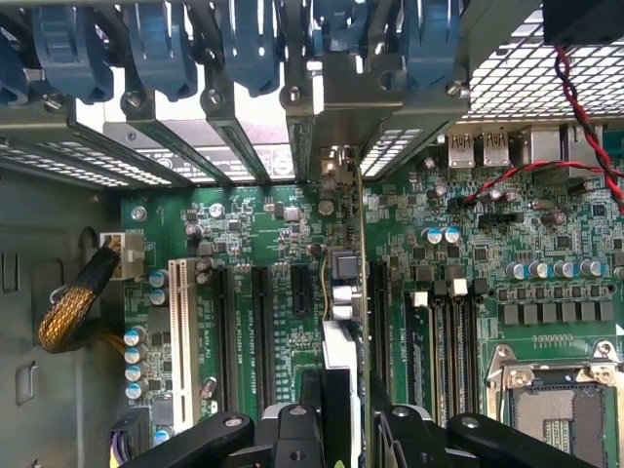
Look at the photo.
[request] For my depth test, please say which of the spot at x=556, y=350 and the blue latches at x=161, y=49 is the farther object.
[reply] I think the spot at x=556, y=350.
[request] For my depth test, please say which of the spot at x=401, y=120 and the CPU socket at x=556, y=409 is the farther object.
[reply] I think the CPU socket at x=556, y=409.
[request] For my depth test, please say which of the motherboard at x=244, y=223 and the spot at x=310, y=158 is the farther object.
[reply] I think the motherboard at x=244, y=223.
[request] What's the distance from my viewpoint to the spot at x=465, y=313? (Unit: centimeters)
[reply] About 20.5 cm.
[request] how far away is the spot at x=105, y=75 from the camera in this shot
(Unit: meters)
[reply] It's roughly 0.091 m from the lens.
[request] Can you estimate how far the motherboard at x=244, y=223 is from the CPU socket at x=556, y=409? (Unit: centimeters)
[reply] Roughly 19.6 cm in a straight line.
